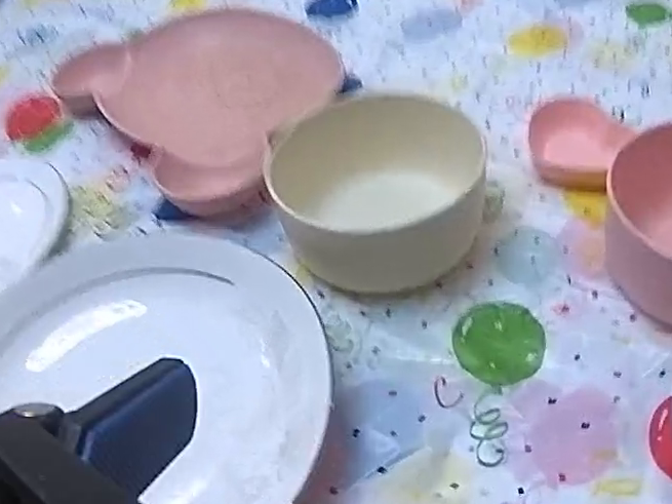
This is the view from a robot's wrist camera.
### What gripper opening do I need for the cream bowl?
a. 11 centimetres
b. 23 centimetres
a.

### What is the distance between the camera and the cream bowl?
a. 83 centimetres
b. 44 centimetres
c. 12 centimetres
d. 23 centimetres
b.

### What is the distance between the camera and the pink divided plate at pixel [200, 88]?
a. 209 centimetres
b. 107 centimetres
c. 54 centimetres
d. 28 centimetres
c.

